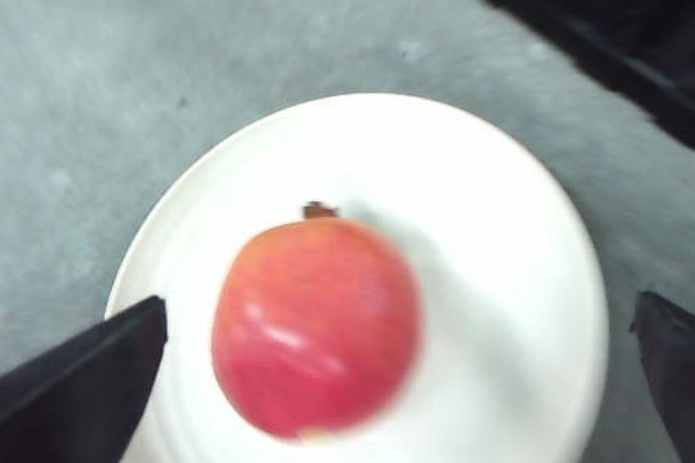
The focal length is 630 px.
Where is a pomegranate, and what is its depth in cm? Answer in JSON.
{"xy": [318, 326], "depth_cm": 20.6}
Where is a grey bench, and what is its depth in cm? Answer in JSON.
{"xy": [109, 39], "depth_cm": 36.8}
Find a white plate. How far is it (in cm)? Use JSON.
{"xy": [527, 251], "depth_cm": 25.8}
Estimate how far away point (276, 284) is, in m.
0.213
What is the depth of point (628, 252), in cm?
26.8
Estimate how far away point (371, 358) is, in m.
0.211
